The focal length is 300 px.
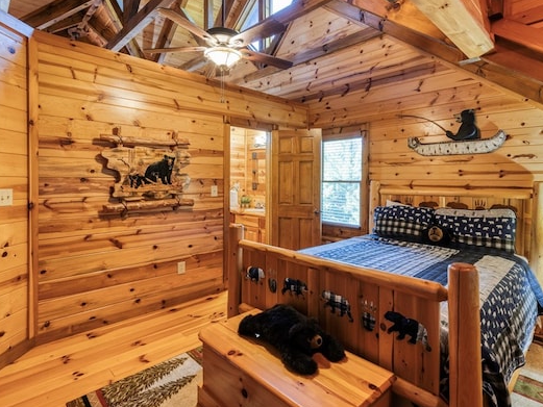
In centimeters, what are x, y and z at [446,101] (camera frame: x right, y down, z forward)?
(192, -112, 319)

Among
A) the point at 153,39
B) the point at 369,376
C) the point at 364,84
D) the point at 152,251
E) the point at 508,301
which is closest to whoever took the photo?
the point at 369,376

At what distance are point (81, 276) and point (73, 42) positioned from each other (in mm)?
2039

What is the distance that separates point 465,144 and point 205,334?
3.05 m

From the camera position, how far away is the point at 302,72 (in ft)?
14.4

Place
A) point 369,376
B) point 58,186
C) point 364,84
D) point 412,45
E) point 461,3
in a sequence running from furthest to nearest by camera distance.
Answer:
point 364,84 > point 58,186 > point 412,45 > point 369,376 > point 461,3

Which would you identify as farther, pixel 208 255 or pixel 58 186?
pixel 208 255

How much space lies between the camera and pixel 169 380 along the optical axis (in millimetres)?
2114

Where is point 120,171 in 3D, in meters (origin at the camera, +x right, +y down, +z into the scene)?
(-1.41, -0.31, 2.94)

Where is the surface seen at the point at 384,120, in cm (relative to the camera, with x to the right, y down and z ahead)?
(143, -105, 374)

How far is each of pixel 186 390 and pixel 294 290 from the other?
0.97 meters

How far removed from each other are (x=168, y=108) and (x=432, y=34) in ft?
8.36

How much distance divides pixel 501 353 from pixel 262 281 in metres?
1.37

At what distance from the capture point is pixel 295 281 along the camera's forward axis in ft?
6.18

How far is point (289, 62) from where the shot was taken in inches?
116

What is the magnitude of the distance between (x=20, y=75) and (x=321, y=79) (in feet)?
10.8

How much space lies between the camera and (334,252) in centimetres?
264

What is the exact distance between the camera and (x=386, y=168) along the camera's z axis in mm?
3748

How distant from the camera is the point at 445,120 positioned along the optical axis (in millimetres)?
3216

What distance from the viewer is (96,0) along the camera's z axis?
3305 millimetres

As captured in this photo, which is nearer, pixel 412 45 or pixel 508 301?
pixel 508 301

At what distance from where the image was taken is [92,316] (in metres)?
2.89
